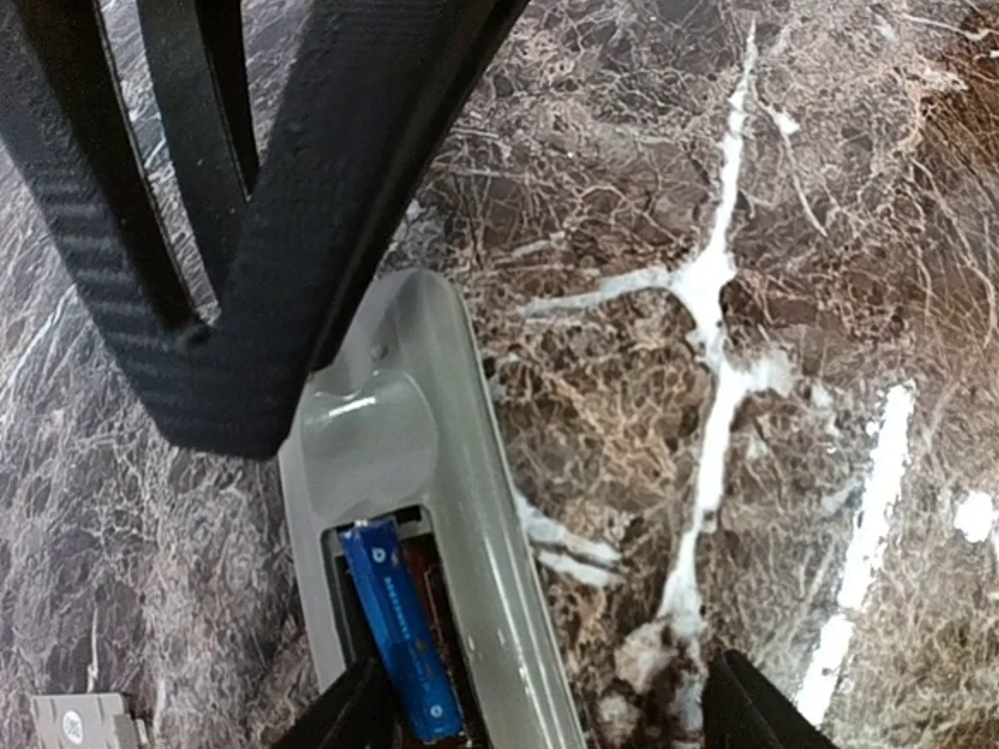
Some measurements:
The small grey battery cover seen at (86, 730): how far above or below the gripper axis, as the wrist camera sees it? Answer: 6.1 cm down.
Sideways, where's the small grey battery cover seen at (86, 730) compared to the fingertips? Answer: 13.9 cm to the left.
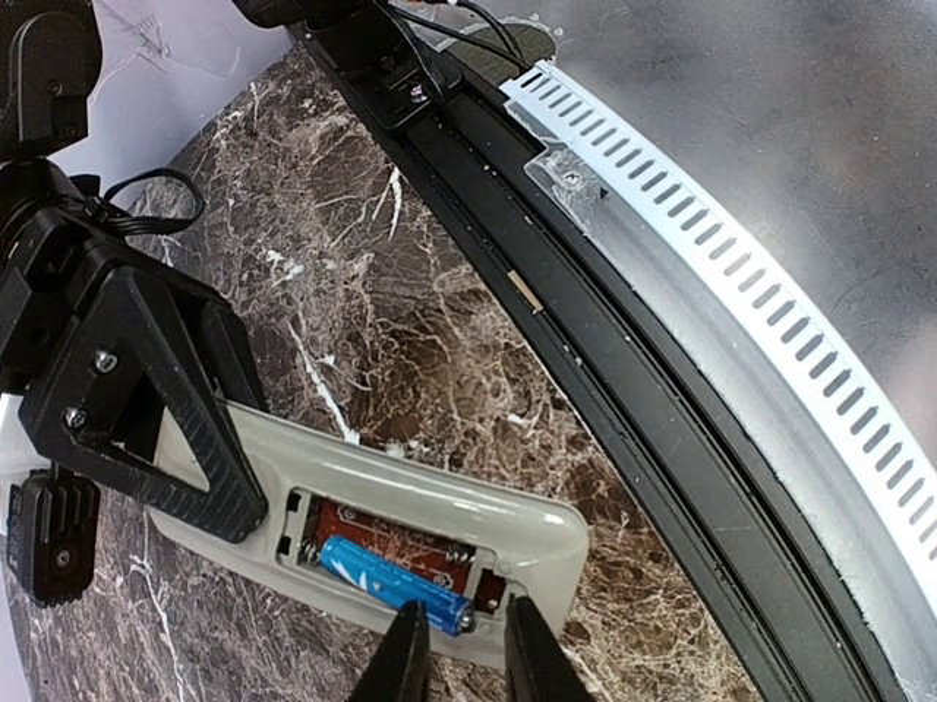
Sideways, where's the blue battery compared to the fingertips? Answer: 2.3 cm to the left.
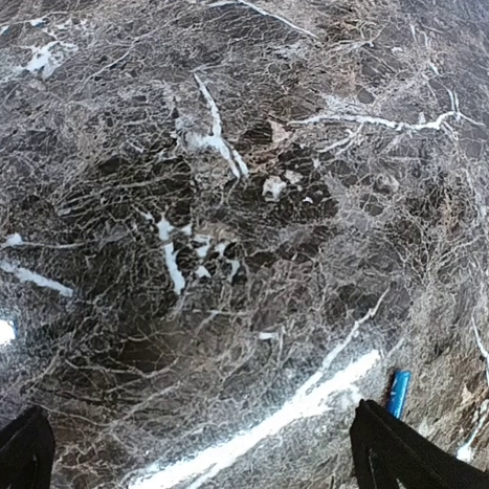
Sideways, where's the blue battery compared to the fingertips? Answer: 12.8 cm to the right.
